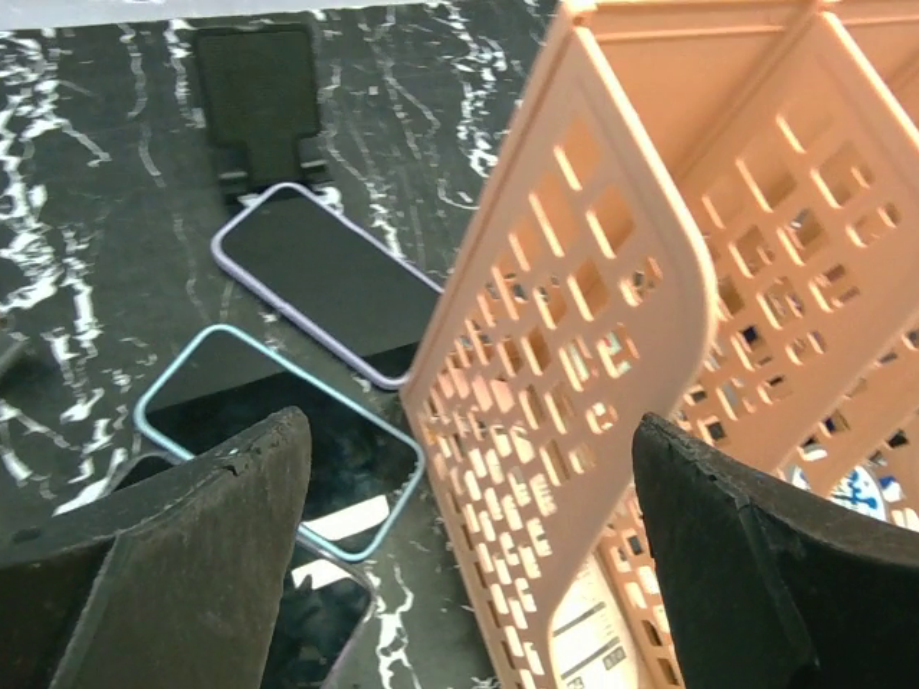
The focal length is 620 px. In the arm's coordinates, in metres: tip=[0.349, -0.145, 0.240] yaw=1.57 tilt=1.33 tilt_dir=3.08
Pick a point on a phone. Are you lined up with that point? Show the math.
Phone: pixel (289, 248)
Spot straight below the gripper: (375, 549)
Gap right in the picture ≈ -0.068 m
Gap up in the picture ≈ 0.180 m
Picture right, in the arm's axes = (cos(yaw), sin(yaw)) = (cos(1.57), sin(1.57)) = (0.001, 1.000)
Picture up, in the arm's axes = (-sin(yaw), cos(yaw)) = (-1.000, 0.001)
Move = gap right × picture right + gap up × picture up = -0.068 × (0.001, 1.000) + 0.180 × (-1.000, 0.001) = (-0.180, -0.068) m
Target = tip + move = (0.349, -0.145) + (-0.180, -0.068) = (0.169, -0.213) m
Length of the move = √((-0.180)² + (-0.068)²) = 0.192 m
Lined up (within 0.02 m)? 0.192 ≥ 0.02, so no
